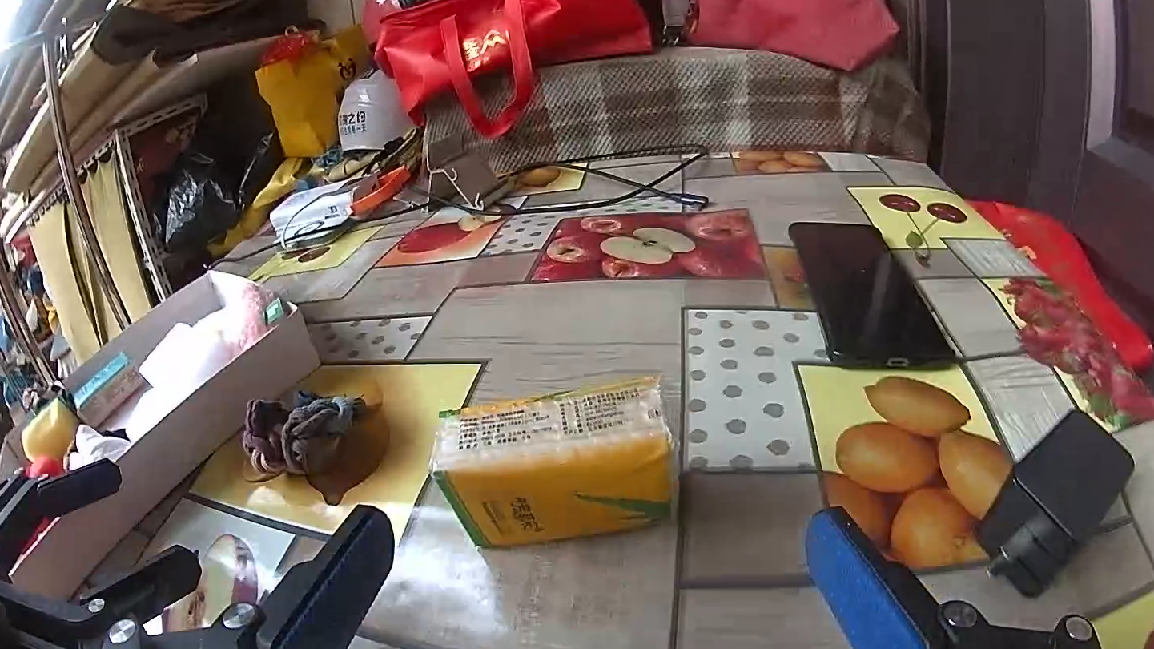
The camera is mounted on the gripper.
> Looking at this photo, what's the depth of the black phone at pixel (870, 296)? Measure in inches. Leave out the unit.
10.3
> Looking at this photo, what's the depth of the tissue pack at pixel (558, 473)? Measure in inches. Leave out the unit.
5.5
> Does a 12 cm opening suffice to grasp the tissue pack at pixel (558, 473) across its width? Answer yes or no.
yes
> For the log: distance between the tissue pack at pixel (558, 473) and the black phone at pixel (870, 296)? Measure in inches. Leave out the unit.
8.8
